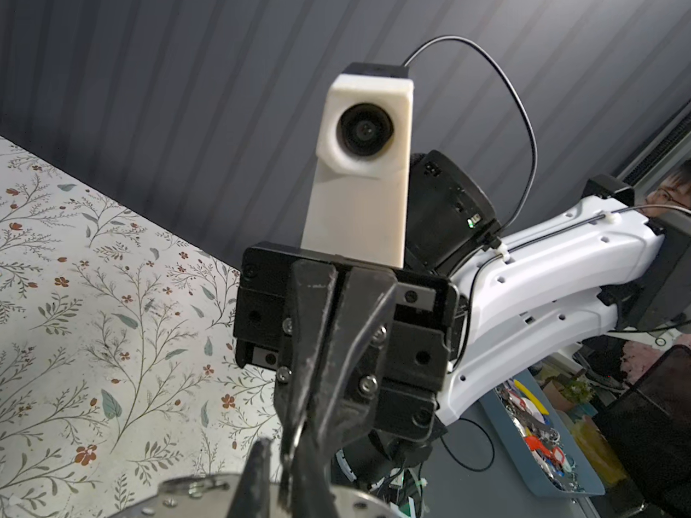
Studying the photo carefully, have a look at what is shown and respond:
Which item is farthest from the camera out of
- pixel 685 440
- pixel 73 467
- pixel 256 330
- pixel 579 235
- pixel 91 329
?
pixel 685 440

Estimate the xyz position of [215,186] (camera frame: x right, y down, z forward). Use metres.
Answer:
(-0.235, -0.122, 0.630)

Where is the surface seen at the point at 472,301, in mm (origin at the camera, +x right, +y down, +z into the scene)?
(98, 31, 319)

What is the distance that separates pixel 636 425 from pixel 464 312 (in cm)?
246.4

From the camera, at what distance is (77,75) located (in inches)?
20.89

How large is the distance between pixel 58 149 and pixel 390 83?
2.303ft

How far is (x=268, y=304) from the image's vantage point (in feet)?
0.587

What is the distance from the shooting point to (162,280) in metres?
0.514

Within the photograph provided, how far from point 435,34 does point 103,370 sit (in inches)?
23.59

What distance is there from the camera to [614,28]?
57.5cm

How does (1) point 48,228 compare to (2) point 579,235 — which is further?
(1) point 48,228

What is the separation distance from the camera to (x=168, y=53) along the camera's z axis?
0.529 meters

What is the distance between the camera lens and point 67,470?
0.285 m

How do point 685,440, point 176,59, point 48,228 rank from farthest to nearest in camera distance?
point 685,440 > point 176,59 > point 48,228

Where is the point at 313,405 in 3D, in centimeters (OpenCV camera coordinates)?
(-1.0, 4.0, 10.8)

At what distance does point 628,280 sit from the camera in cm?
37.0

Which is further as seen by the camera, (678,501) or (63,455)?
(678,501)

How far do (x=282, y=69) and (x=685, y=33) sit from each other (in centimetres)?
55.4

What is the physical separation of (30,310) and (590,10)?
0.796 meters

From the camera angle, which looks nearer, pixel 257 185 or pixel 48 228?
pixel 48 228

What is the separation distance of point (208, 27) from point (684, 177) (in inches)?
29.68

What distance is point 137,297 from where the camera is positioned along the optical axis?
460 millimetres

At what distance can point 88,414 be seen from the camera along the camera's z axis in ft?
1.069
